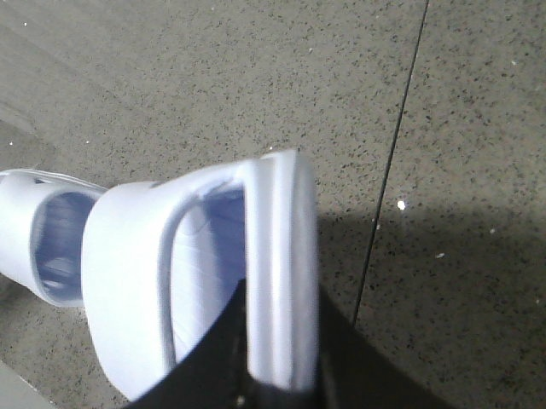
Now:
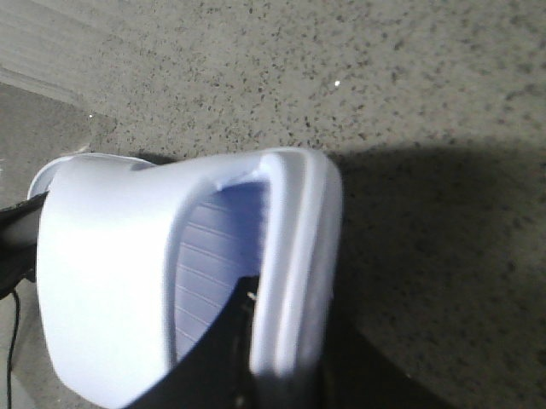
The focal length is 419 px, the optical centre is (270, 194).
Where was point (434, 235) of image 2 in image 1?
hidden
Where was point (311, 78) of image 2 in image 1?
[256, 143]
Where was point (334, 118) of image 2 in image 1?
hidden
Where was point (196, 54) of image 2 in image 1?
[184, 116]
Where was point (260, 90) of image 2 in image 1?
[225, 145]
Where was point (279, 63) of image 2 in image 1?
[239, 132]
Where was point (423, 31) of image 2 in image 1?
[313, 131]
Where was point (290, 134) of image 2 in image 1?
hidden
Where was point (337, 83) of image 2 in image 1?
[270, 148]
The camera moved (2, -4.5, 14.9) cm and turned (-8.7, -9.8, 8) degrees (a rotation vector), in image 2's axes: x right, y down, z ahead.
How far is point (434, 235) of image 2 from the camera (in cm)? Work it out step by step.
In image 1: hidden, so can't triangulate
Depth ~ 14.7 cm
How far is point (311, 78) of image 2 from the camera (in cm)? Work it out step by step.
In image 1: (256, 143)
Lens distortion: small
With the camera's turn undone = (256, 143) rotated by (8.7, 9.8, -8) degrees = (317, 74)
Disparity in x = 317 - 311 = 6 px, too small to triangulate
Depth ~ 20.2 cm
